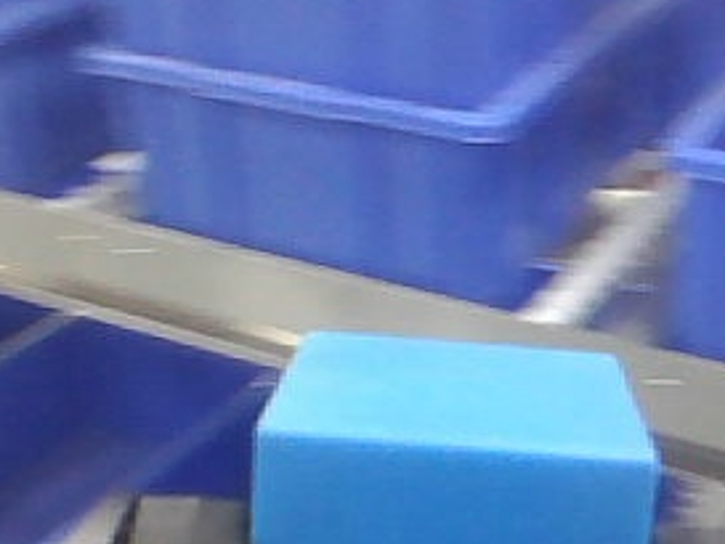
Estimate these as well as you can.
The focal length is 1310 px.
Prompt: Now find how far the spot at pixel (11, 338) is from the matte sky-blue cube located at (452, 518). Roughly is fine. Tell me briefly. Not visible? Then just say absent.
Response: ~202 centimeters

Prompt: Quick one: depth of the spot at pixel (492, 226)? Roughly is fine. Tell me briefly.
Response: Somewhere near 98 centimeters.

Prompt: Does the spot at pixel (86, 27) lie beyond 50 centimeters of the camera? Return a boolean.
Response: true

